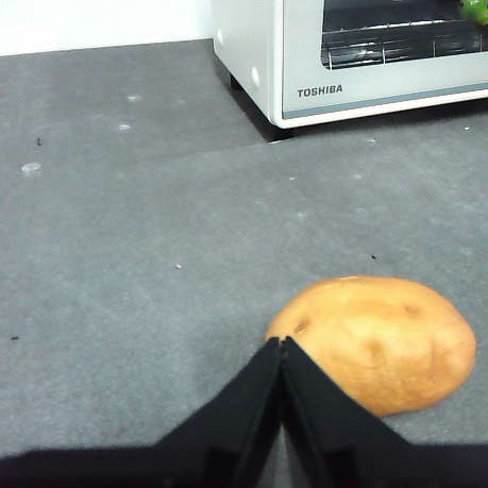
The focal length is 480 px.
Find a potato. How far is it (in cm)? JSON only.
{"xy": [379, 342], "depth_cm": 19.4}
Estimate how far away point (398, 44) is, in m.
0.414
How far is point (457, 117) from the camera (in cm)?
48.9
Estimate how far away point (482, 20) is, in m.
0.426
